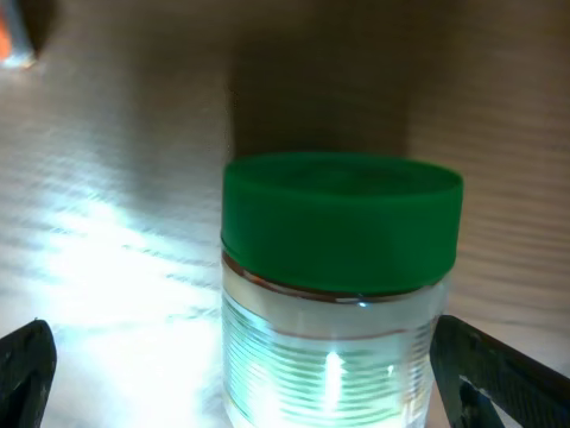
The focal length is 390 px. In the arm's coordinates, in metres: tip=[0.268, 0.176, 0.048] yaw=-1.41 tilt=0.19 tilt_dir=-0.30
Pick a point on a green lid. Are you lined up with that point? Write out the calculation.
Green lid: at (341, 219)
Where the gripper would land: (223, 260)
Error right in the picture ≈ 0.025 m
Error up in the picture ≈ 0.033 m
Picture right, in the arm's axes = (cos(yaw), sin(yaw)) = (cos(-1.41), sin(-1.41)) = (0.160, -0.987)
Picture up, in the arm's axes = (-sin(yaw), cos(yaw)) = (0.987, 0.160)
Move = error right × picture right + error up × picture up = 0.025 × (0.160, -0.987) + 0.033 × (0.987, 0.160) = (0.037, -0.019) m
Goal = tip + move = (0.268, 0.176) + (0.037, -0.019) = (0.305, 0.157) m
Distance to move = √(0.037² + (-0.019)²) = 0.042 m
Lined up (within 0.02 m)? 0.042 ≥ 0.02, so no
